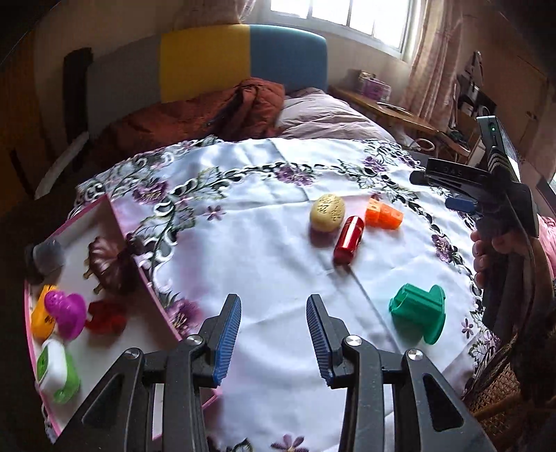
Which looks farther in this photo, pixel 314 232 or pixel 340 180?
pixel 340 180

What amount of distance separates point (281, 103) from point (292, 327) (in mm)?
703

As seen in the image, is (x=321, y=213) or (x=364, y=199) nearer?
(x=321, y=213)

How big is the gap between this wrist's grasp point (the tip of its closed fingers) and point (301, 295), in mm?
83

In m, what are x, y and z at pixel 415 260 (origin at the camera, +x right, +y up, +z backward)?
(0.199, -0.025, -0.252)

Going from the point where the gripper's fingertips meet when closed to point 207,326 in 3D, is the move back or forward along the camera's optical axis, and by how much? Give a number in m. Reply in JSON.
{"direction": "back", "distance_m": 0.043}

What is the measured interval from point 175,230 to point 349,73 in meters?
1.457

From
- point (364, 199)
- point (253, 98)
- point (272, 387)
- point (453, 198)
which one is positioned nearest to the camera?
point (272, 387)

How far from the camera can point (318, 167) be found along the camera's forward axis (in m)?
0.373

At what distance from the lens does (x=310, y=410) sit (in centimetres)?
13.4

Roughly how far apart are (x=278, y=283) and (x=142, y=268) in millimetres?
151

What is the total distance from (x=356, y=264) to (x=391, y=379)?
0.187 meters

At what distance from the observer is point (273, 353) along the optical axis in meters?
0.166

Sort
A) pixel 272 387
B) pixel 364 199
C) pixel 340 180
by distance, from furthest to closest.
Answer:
pixel 340 180, pixel 364 199, pixel 272 387

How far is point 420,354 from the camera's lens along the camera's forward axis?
61 mm

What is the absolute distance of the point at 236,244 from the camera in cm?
23.7

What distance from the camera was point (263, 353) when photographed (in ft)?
0.540

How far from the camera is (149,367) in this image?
61 millimetres

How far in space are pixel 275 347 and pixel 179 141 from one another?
54.6cm

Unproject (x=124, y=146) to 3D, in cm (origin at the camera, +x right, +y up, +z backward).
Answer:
(-44.7, 28.8, -47.8)

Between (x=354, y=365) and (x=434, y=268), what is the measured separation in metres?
0.273

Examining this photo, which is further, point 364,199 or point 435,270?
point 364,199

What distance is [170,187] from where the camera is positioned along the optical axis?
30.0 cm

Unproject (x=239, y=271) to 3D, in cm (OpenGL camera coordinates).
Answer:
(-3.5, -3.0, -21.6)

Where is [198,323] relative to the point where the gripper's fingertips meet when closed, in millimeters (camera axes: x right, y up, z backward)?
(-67, -38, -46)

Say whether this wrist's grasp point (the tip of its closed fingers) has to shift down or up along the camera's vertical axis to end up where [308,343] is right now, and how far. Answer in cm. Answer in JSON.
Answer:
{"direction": "down", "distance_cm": 5.5}

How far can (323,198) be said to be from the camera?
0.275 metres
